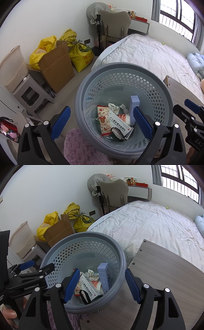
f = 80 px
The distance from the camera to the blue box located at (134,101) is 274mm.
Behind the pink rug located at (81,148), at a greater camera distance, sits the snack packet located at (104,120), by 81mm.
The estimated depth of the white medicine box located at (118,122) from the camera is 282mm.
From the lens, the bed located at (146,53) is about 560mm away.
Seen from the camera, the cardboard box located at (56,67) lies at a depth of 740mm.
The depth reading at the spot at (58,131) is 65mm.
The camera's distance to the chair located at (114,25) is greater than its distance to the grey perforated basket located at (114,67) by 664mm.
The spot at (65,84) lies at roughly 997mm from the camera.
